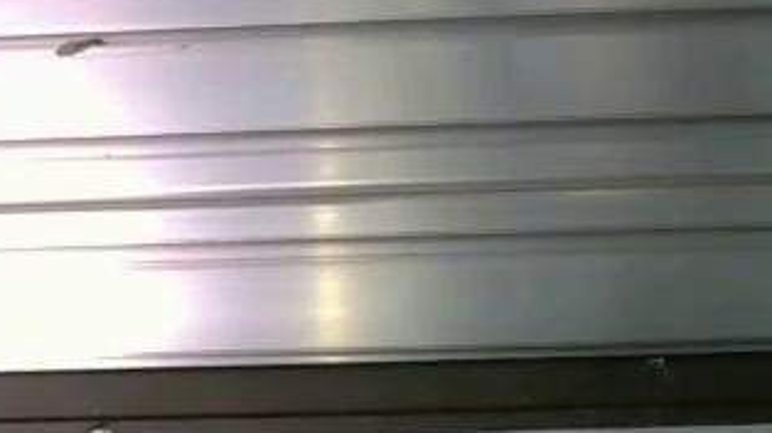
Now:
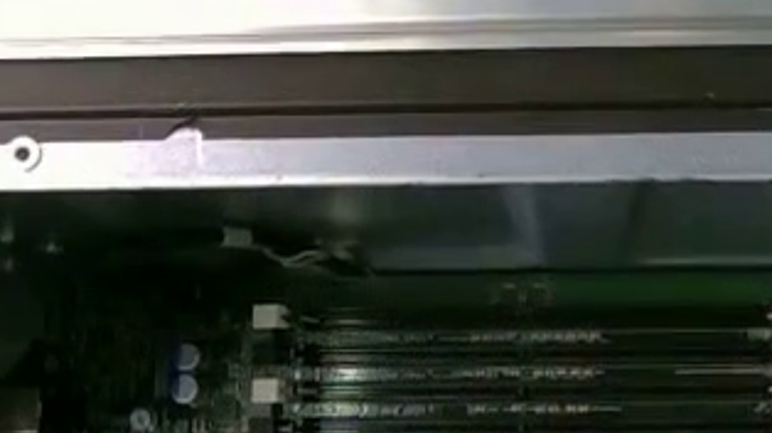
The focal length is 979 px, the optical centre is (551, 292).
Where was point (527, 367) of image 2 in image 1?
out of view
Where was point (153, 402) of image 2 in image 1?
out of view
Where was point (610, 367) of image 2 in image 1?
out of view
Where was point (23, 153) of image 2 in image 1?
out of view
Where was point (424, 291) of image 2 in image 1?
out of view
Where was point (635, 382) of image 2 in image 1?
out of view
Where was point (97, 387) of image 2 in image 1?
out of view
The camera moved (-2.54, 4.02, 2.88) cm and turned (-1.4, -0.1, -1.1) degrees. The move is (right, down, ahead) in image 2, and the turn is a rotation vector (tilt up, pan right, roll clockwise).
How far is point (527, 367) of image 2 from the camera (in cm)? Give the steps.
Same point in image 1: out of view, so can't triangulate
Estimated depth ≈ 27.6 cm
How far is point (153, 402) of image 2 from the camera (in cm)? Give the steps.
Same point in image 1: out of view, so can't triangulate
Estimated depth ≈ 28.0 cm
